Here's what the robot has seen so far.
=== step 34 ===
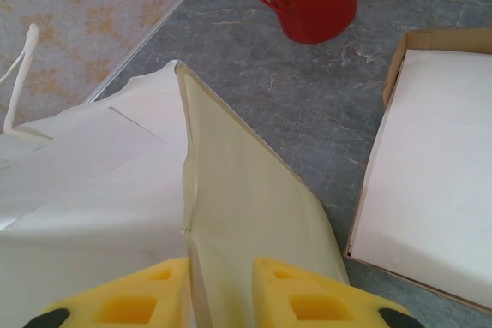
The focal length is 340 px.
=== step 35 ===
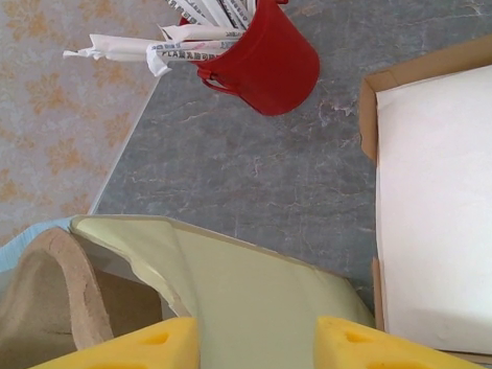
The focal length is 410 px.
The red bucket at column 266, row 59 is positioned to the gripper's right.
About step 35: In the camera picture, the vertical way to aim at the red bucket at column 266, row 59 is up.
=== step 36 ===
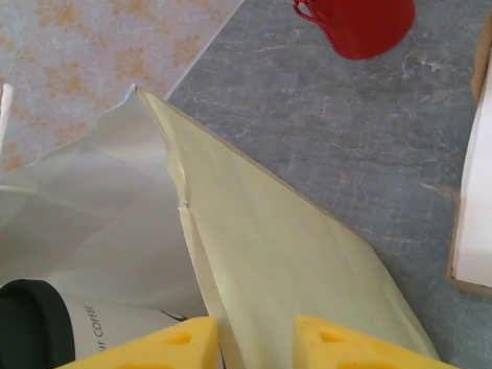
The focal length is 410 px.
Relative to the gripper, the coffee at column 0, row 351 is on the left.
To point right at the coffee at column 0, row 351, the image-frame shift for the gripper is down.
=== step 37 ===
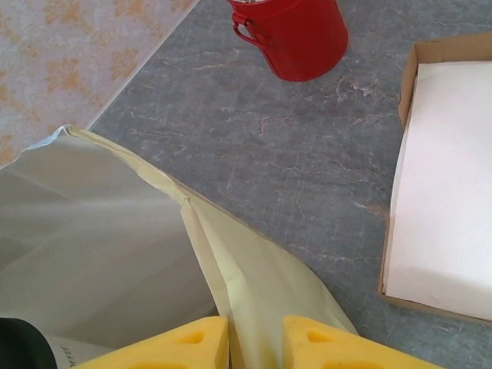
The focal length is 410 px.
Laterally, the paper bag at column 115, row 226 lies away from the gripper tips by 8 cm left.
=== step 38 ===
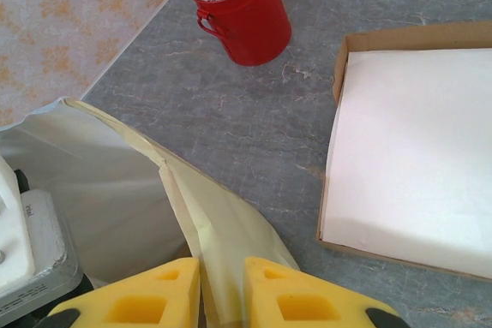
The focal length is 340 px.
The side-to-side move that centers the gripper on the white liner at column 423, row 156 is 17 cm right.
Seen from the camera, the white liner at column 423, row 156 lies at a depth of 29 cm.
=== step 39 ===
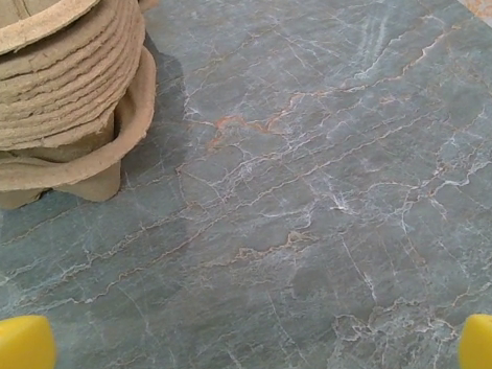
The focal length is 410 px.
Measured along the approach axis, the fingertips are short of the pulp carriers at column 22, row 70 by 5 cm.
